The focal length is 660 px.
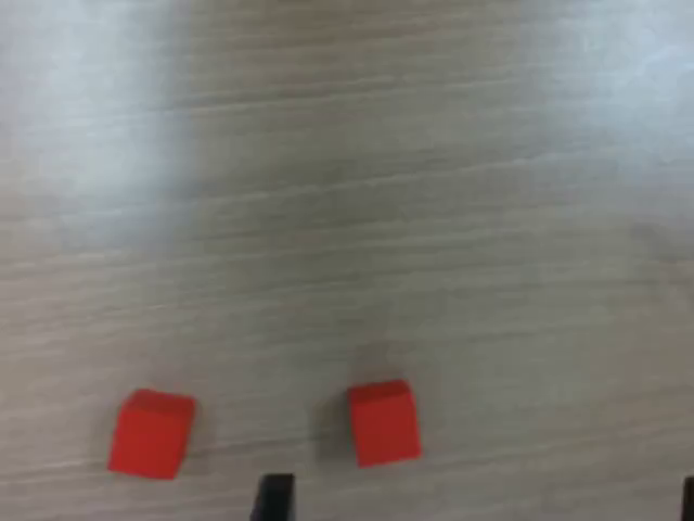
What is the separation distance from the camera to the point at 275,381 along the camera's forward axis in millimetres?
282

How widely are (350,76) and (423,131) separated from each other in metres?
0.038

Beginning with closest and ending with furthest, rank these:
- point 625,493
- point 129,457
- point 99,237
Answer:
1. point 129,457
2. point 99,237
3. point 625,493

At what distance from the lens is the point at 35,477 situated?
277mm

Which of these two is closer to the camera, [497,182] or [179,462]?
[179,462]

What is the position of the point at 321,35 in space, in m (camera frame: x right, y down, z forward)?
(-0.010, -0.094, 0.276)

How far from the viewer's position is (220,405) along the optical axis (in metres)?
0.281

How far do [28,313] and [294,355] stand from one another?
11.0 centimetres

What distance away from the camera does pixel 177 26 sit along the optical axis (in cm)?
27.2

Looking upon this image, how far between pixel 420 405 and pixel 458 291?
0.170ft

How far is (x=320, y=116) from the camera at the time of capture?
0.278m

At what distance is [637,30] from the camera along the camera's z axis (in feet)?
0.935

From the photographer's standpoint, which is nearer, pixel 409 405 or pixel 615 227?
pixel 409 405

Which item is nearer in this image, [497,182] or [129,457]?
[129,457]

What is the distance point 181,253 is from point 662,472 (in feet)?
0.757

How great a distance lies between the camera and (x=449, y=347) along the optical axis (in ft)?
0.939

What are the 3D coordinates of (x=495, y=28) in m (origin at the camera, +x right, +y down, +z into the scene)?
(0.063, -0.098, 0.281)

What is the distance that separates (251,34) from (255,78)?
18 mm

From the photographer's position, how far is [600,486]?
0.967 ft

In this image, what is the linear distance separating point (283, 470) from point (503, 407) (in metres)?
0.099

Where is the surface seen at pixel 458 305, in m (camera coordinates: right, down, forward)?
(0.048, 0.019, 0.286)

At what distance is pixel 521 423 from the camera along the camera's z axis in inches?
11.44

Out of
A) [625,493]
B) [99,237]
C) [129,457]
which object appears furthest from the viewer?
[625,493]
